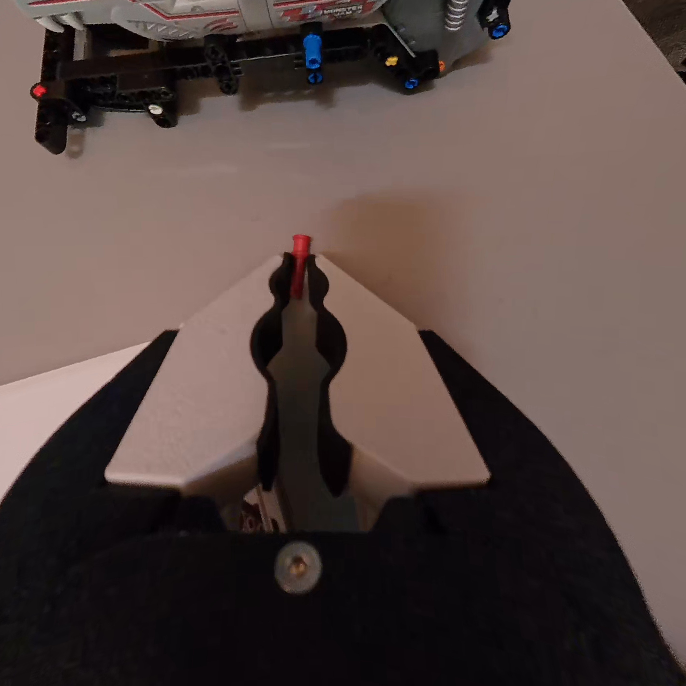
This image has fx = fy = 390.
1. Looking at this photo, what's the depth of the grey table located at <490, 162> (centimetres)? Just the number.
16.1
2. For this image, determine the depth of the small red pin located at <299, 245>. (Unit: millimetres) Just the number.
147
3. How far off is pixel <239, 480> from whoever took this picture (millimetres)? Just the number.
71
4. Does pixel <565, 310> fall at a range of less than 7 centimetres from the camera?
No
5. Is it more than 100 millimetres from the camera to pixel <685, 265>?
Yes
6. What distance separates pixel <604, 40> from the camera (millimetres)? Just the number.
171
